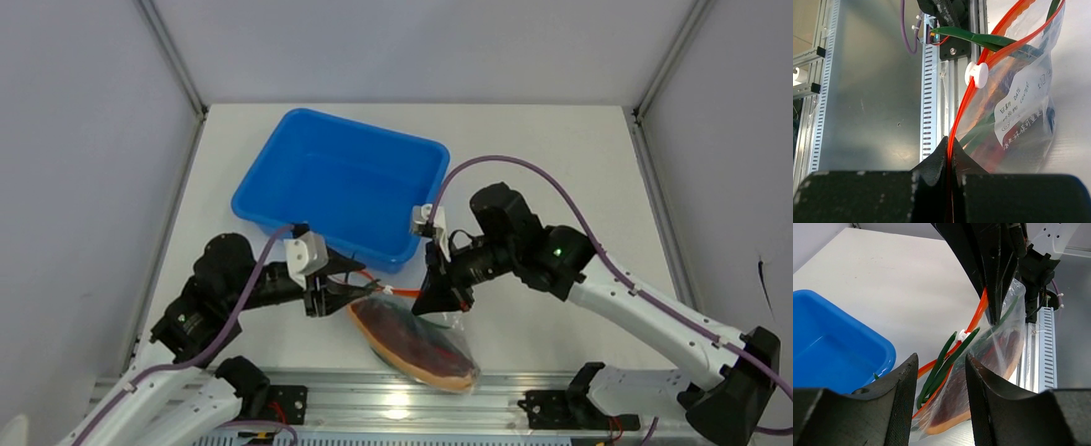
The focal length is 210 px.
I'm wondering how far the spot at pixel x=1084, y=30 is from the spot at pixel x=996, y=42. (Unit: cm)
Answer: approx. 30.5 cm
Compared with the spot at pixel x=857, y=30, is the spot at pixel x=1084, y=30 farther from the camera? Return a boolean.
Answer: false
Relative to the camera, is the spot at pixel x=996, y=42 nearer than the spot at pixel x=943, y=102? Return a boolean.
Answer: true
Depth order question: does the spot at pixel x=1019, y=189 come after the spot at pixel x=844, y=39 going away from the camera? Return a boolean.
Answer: false
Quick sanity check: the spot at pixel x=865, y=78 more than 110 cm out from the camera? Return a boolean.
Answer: false
